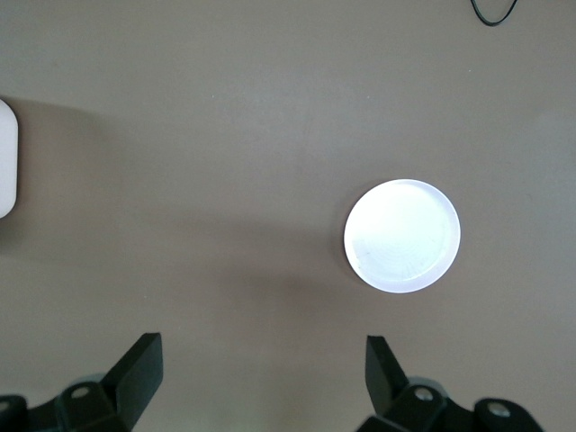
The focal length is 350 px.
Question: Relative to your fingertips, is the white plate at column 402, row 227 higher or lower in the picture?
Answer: higher

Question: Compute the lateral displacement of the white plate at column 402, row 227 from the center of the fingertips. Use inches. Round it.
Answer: 8 inches to the right

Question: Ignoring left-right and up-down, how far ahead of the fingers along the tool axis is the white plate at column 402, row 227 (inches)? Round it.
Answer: 16 inches

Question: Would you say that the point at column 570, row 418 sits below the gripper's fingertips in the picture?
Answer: yes

